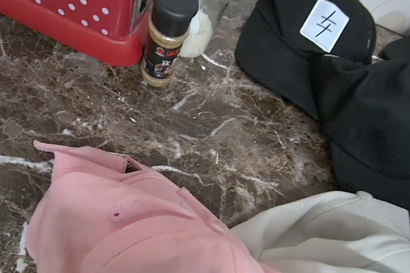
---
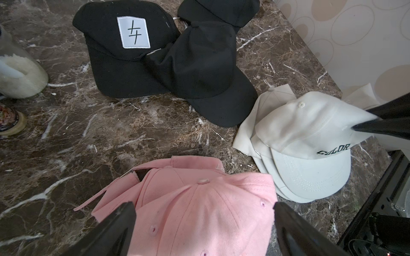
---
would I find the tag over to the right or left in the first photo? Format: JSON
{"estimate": "right"}
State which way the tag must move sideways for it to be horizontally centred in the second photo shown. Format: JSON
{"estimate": "right"}
